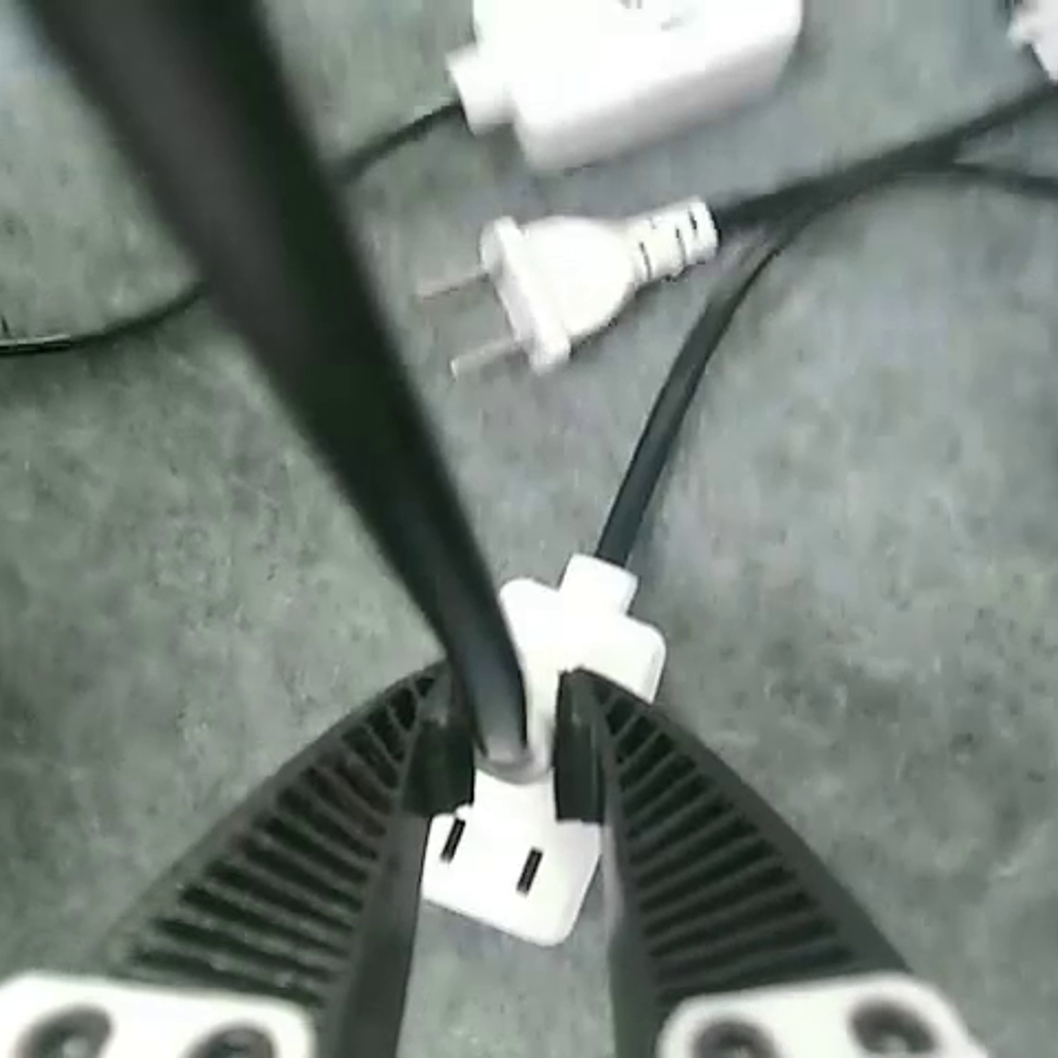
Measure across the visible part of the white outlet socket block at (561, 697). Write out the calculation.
Real size: about 5.7 cm
Opposite edges: (494, 927), (601, 563)
Size in pixels = sqrt((601 - 494)^2 + (927 - 563)^2) = 379 px
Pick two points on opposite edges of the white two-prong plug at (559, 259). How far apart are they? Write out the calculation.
Real size: about 2.0 cm
Opposite edges: (533, 223), (606, 326)
Size in pixels = sqrt((606 - 533)^2 + (326 - 223)^2) = 126 px
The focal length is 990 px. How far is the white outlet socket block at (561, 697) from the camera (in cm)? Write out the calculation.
Depth = focal length * real size / size in pixels = 990 * 5.7 / 379 = 14.9 cm
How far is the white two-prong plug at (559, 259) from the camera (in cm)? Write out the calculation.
Depth = focal length * real size / size in pixels = 990 * 2.0 / 126 = 15.7 cm
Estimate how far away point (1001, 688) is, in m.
0.162
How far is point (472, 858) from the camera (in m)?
0.149
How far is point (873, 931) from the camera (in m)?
0.086
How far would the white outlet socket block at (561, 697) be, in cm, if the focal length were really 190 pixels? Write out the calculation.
Depth = focal length * real size / size in pixels = 190 * 5.7 / 379 = 2.9 cm
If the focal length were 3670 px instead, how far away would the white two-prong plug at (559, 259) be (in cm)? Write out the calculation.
Depth = focal length * real size / size in pixels = 3670 * 2.0 / 126 = 58.3 cm
